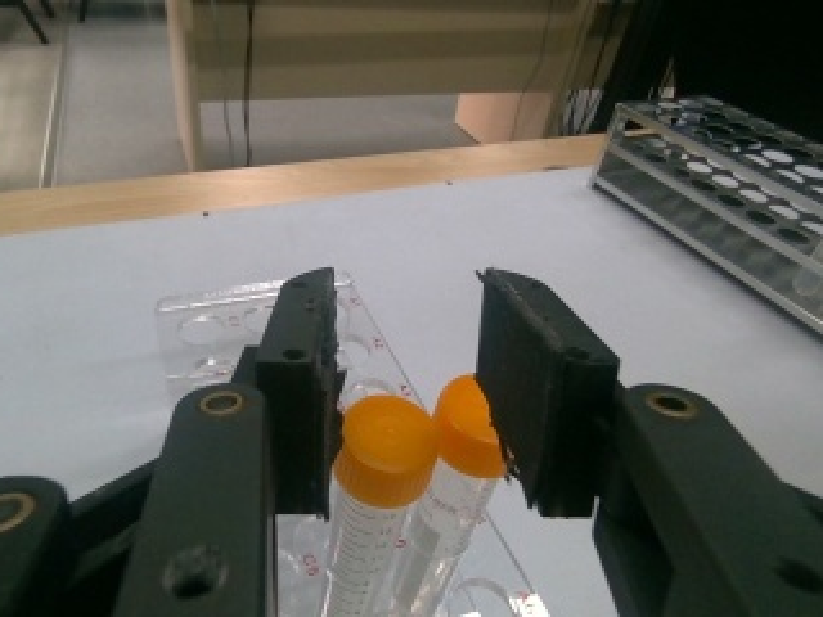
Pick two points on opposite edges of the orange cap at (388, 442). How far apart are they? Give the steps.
Real span ≈ 2.2 cm
Opposite edges: (376, 504), (398, 398)
Apparent span = √((398 - 376)² + (504 - 398)²) = 108 px
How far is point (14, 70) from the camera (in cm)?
245.9
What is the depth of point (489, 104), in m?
2.136
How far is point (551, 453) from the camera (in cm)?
7.7
